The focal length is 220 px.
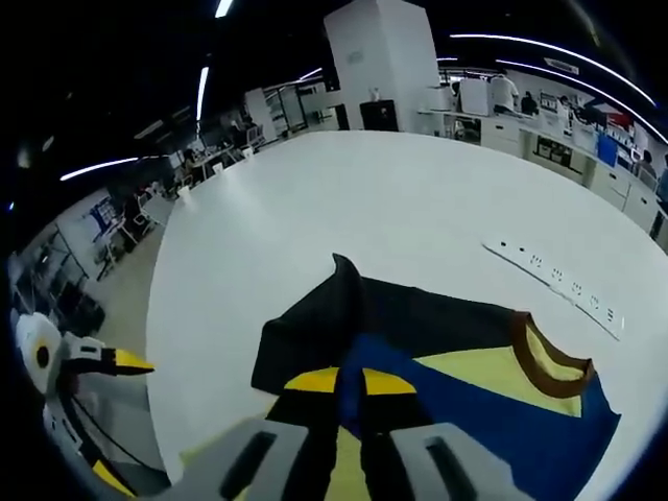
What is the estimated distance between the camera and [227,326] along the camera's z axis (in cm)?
27.7

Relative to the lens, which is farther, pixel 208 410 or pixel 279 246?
pixel 279 246

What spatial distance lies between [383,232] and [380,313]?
6.36 inches

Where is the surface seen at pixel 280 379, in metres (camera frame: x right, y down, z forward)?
(-0.070, 0.122, 0.209)

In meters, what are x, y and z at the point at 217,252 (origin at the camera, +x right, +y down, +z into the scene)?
(-0.286, -0.033, 0.434)

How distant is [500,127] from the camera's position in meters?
1.29

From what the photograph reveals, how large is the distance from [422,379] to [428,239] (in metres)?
0.21

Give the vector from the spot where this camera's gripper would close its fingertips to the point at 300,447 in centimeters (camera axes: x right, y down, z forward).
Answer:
(-2.4, -0.4, -8.2)

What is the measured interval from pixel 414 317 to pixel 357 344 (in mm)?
74

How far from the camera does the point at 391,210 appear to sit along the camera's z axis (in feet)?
1.33

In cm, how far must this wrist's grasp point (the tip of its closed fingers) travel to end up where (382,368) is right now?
7.9

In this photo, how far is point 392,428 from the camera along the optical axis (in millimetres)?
60

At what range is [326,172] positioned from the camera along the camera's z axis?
0.64m

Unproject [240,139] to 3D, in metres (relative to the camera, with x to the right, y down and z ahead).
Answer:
(-2.135, -2.601, 3.566)

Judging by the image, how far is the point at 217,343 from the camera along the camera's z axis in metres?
0.26

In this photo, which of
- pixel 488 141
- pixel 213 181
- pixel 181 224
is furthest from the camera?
pixel 488 141

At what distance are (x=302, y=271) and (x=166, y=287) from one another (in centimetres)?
35.4

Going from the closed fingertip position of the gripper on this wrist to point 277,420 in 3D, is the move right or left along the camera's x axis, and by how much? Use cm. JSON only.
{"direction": "left", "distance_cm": 3.5}

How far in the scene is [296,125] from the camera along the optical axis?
17.009 ft

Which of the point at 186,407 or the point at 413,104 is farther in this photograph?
the point at 413,104

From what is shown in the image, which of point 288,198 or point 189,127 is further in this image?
point 189,127

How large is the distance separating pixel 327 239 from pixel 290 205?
0.662ft

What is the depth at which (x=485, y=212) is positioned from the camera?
1.144 feet

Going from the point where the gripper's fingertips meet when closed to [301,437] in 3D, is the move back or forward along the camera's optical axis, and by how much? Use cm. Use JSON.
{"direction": "back", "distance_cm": 7.7}

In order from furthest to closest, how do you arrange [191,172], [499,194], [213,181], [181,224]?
[191,172] > [213,181] > [181,224] > [499,194]

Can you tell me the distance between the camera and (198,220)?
2.048 feet

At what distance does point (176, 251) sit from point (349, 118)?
9.781 feet
